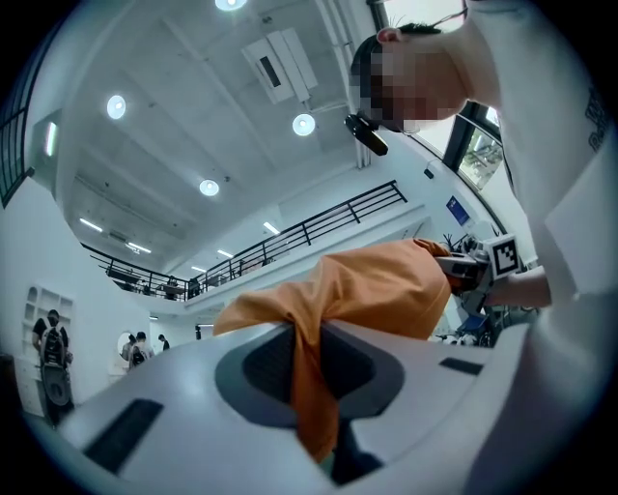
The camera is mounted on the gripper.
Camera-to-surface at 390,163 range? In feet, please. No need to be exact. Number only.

10

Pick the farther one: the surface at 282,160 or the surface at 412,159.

surface at 282,160

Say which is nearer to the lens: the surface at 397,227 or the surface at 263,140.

surface at 397,227

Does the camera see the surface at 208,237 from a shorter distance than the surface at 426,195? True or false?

false

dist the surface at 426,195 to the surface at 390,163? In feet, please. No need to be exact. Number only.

4

